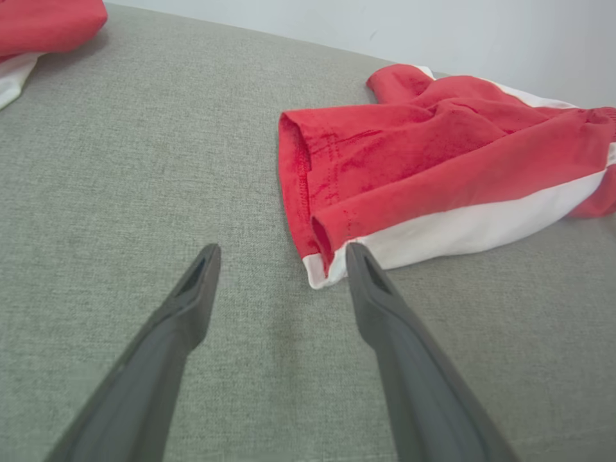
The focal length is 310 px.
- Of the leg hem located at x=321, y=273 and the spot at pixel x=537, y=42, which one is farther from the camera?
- the spot at pixel x=537, y=42
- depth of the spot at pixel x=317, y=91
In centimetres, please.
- ~28.3 centimetres
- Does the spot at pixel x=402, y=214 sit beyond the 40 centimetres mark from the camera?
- nope
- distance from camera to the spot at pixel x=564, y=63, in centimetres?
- ~70.2 centimetres
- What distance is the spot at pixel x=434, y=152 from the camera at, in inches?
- ~8.4 inches
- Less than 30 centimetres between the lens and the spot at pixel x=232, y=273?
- yep
